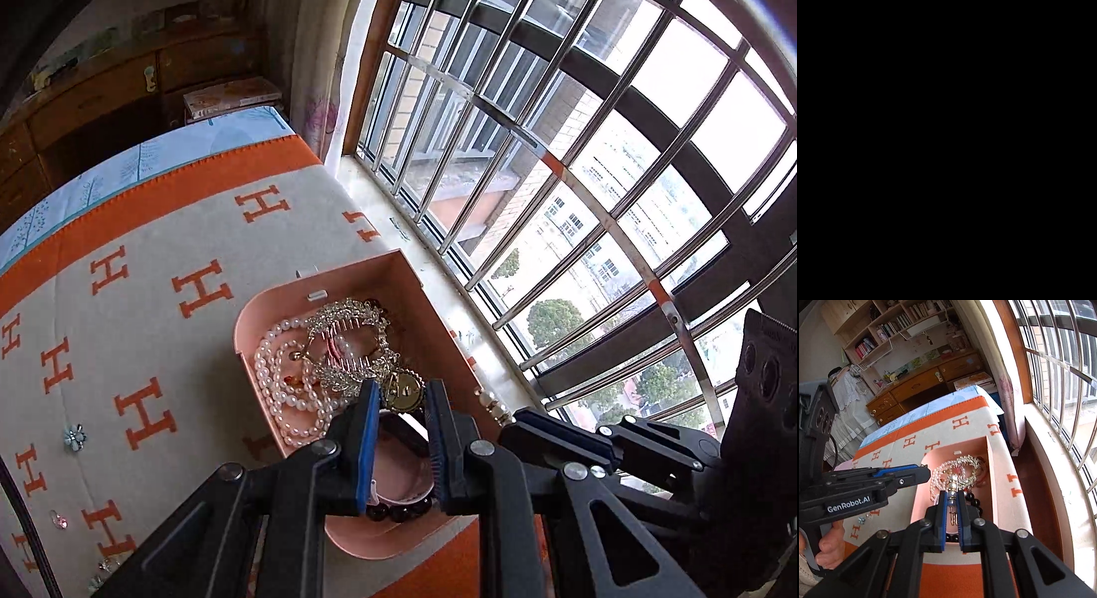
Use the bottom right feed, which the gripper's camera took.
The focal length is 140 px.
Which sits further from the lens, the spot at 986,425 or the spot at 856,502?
spot at 986,425
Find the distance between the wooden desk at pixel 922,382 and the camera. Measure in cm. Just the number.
108.6
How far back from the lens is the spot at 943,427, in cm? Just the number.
40.8
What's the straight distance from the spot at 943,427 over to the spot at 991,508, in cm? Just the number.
27.6
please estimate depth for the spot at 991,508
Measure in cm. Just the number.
19.4
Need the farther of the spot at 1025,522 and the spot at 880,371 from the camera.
spot at 880,371
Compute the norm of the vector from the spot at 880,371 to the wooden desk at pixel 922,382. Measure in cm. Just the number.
84.7
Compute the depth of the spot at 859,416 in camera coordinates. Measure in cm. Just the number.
127.1
